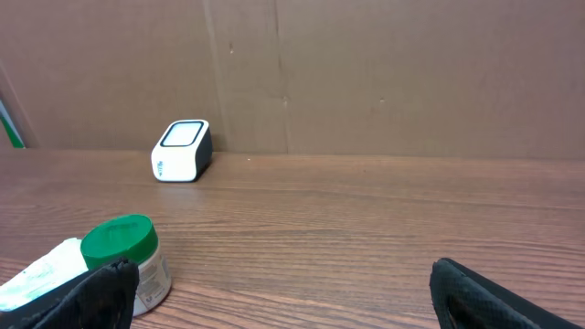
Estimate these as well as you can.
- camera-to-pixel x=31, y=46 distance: 72.9 cm
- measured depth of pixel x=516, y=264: 32.6 cm
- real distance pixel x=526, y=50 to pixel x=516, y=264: 35.6 cm
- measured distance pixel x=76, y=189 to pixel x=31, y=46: 43.6 cm
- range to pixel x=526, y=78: 49.2 cm
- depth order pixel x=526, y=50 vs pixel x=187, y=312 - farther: pixel x=526, y=50
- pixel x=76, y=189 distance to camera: 57.6 cm
